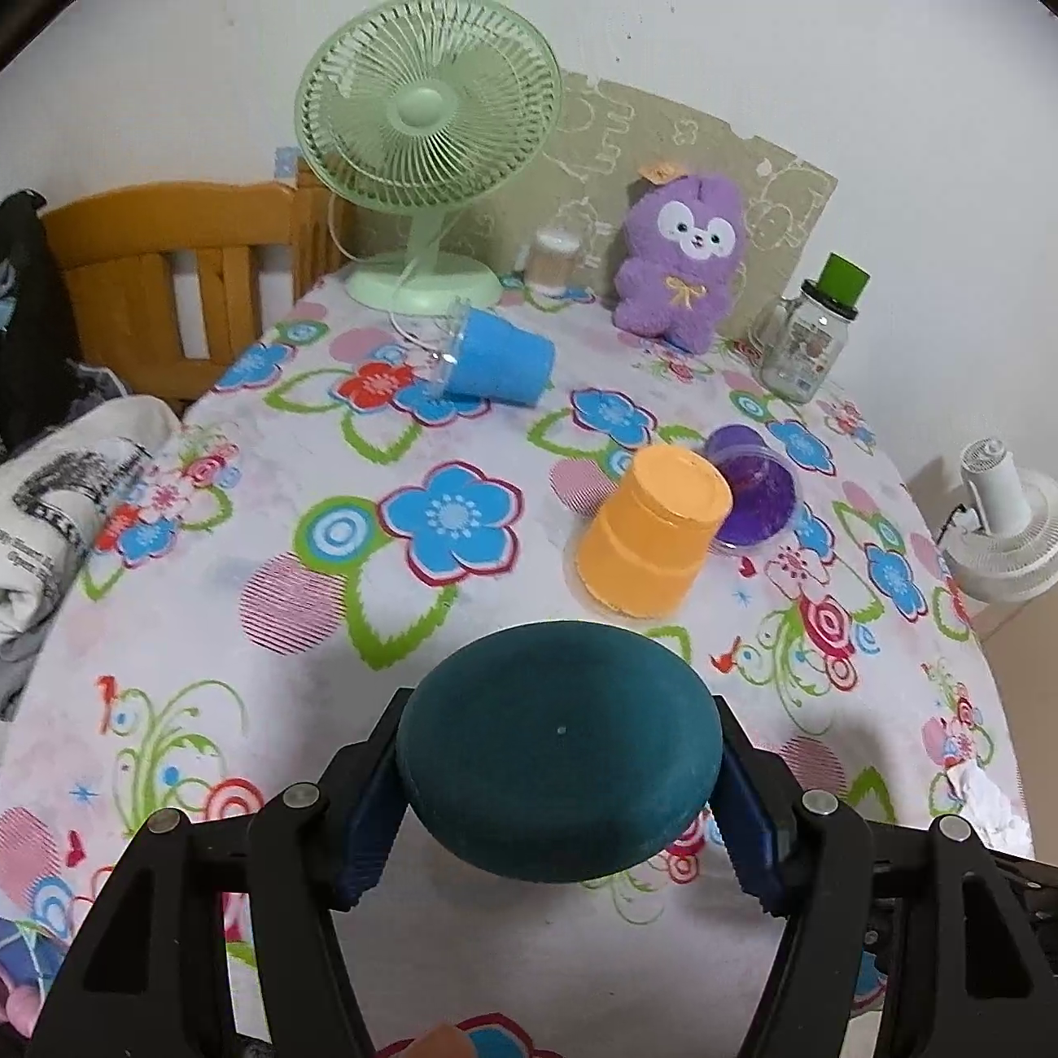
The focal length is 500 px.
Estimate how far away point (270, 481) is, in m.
0.272
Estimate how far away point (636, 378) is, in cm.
45.4
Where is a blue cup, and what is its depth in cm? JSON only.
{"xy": [499, 361], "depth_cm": 32.9}
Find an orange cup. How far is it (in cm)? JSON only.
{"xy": [643, 548], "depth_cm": 23.7}
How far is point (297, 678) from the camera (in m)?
0.207
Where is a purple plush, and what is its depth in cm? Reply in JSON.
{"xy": [684, 233], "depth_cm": 44.1}
